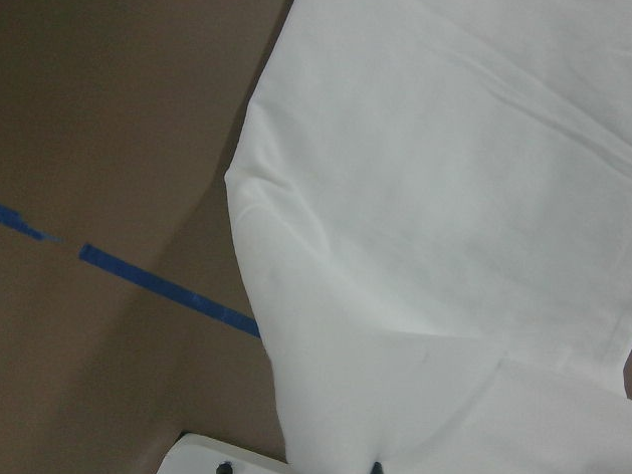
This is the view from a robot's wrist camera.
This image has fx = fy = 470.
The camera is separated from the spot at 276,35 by 28.6 centimetres.
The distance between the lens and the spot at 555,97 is 32.4 centimetres.
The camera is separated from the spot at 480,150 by 32.1 centimetres.
